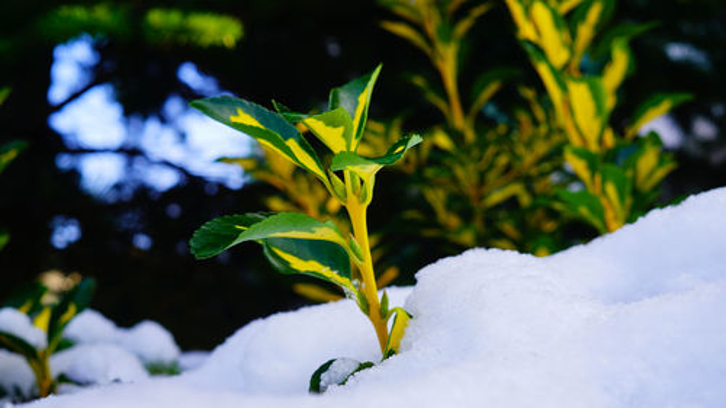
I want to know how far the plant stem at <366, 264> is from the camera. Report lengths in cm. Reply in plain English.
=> Along the camera's viewing axis, the plant stem at <366, 264> is 28.3 cm out.
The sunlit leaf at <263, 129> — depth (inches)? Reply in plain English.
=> The z-distance from the camera to the sunlit leaf at <263, 129> is 10.9 in.
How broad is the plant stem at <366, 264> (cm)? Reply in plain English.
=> From the image, the width of the plant stem at <366, 264> is estimated at 0.5 cm.
